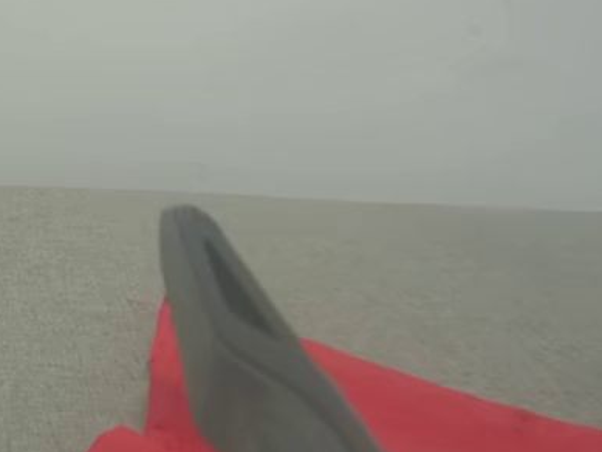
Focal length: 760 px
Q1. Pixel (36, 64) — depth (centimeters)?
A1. Estimated at 60 cm.

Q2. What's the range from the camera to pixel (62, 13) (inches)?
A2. Close to 23 in.

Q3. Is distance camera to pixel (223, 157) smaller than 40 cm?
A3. no

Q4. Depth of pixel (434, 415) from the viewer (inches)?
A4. Maybe 14 in.

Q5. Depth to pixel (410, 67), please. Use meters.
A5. It's roughly 0.75 m from the lens.

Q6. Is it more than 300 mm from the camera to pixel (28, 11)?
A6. yes

